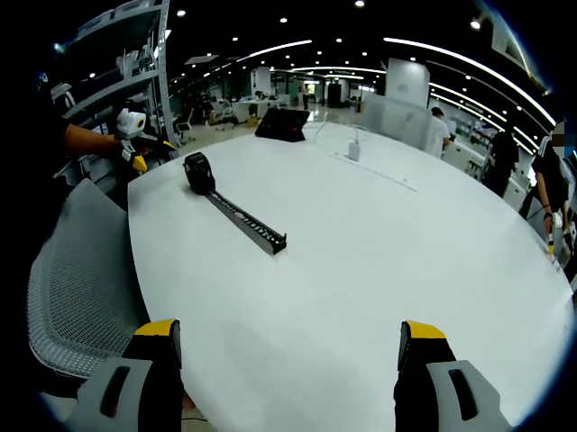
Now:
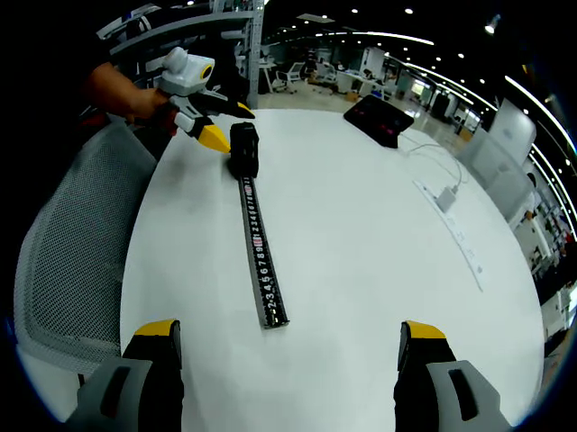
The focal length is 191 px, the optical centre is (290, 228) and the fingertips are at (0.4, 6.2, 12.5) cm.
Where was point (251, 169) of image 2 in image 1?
[210, 184]
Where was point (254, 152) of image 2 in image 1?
[209, 171]
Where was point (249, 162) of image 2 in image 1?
[207, 180]
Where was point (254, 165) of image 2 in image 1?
[211, 180]
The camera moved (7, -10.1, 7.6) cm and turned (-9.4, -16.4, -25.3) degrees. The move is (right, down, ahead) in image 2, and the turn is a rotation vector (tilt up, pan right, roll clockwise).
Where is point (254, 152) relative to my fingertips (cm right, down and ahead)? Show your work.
Same point in image 1: (209, 171)
Lens distortion: too large to triangulate
Depth: about 29.5 cm
Right of the camera: about -6.0 cm
Down from the camera: about -12.6 cm
From the fingertips = (right, down, depth) - fingertips = (-6.0, -12.6, 29.5) - (0.4, 6.2, 12.5) = (-6.4, -18.8, 17.0) cm
Would the fingertips close on that exact spot? no
